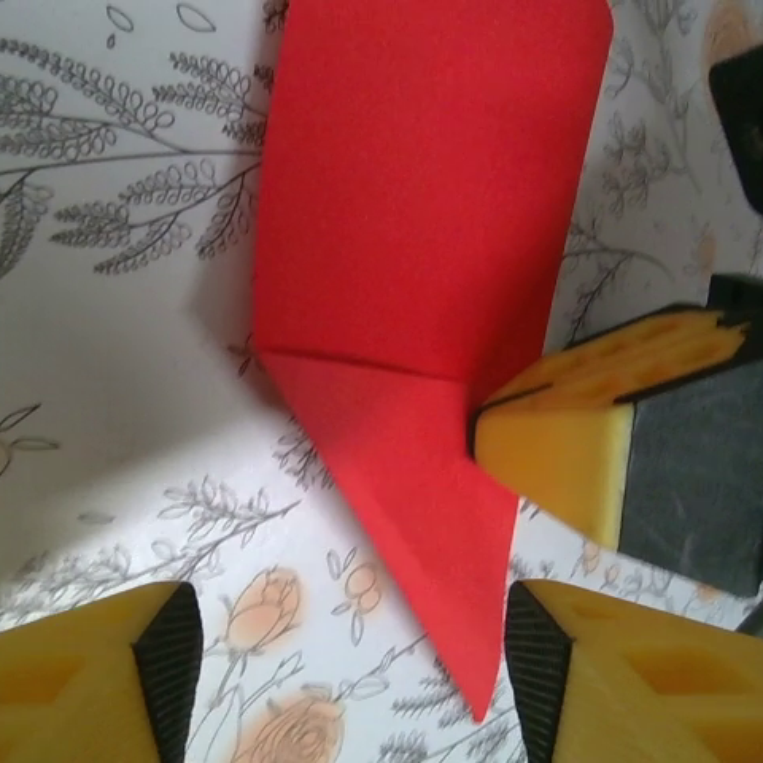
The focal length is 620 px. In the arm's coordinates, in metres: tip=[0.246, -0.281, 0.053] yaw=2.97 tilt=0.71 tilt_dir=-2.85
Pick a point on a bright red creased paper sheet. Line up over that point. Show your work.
Bright red creased paper sheet: at (428, 123)
Where the gripper would land: (231, 530)
Gap right in the image ≈ 0.049 m
Gap up in the image ≈ 0.084 m
Image right, in the arm's axes = (cos(yaw), sin(yaw)) = (cos(2.97), sin(2.97)) = (-0.985, 0.171)
Image up, in the arm's axes = (-sin(yaw), cos(yaw)) = (-0.171, -0.985)
Move = gap right × image right + gap up × image up = 0.049 × (-0.985, 0.171) + 0.084 × (-0.171, -0.985) = (-0.063, -0.074) m
Goal = tip + move = (0.246, -0.281) + (-0.063, -0.074) = (0.183, -0.355) m
Length of the move = √((-0.063)² + (-0.074)²) = 0.097 m
Lined up already (within 0.02 m)? 0.097 ≥ 0.02, so no
